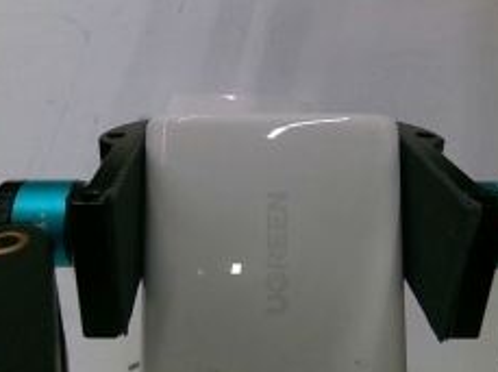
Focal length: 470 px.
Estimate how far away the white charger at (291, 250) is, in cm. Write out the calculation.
True size ≈ 5.0 cm
Opposite edges: (146, 250), (401, 250)
Size in pixels = 401 − 146 = 255 px
Distance = focal length × true size / size in pixels = 470 × 5.0 / 255 = 9.2 cm
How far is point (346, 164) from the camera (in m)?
0.094
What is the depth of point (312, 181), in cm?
9.4
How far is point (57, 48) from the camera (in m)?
0.344
